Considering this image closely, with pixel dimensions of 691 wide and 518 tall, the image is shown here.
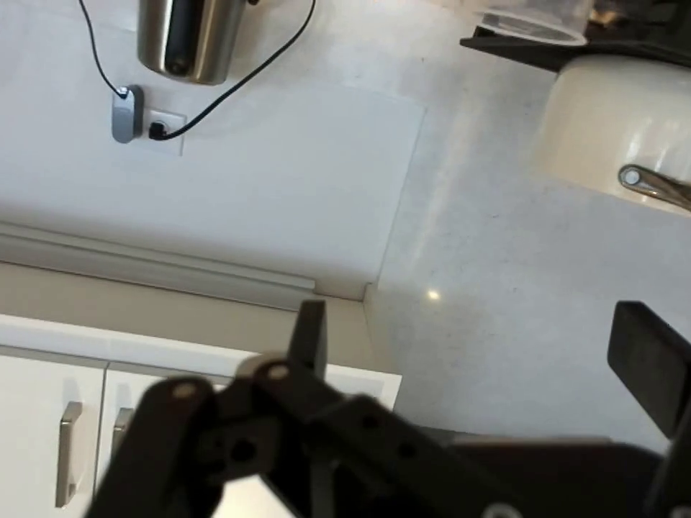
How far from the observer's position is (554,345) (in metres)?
1.094

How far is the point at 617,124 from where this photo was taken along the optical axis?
0.423 meters

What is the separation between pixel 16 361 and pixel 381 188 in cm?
60.1

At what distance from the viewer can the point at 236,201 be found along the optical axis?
93.7 centimetres

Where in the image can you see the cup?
(538, 16)

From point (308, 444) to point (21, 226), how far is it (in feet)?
3.256

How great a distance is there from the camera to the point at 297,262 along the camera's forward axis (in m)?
0.988

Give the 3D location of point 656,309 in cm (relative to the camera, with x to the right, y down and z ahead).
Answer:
(65.0, 10.6, 108.0)

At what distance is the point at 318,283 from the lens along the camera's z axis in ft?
3.305

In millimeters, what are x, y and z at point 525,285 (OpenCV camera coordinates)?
(359, 54, 1036)

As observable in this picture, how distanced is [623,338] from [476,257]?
2.872ft

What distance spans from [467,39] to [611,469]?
2.441 feet

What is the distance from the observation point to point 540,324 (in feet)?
3.520

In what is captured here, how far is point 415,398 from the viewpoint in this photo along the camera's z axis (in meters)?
1.120

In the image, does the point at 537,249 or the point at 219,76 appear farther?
the point at 537,249

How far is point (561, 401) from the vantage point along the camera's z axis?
1.149 meters

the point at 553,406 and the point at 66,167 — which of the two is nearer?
the point at 66,167

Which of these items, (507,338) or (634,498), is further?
(507,338)
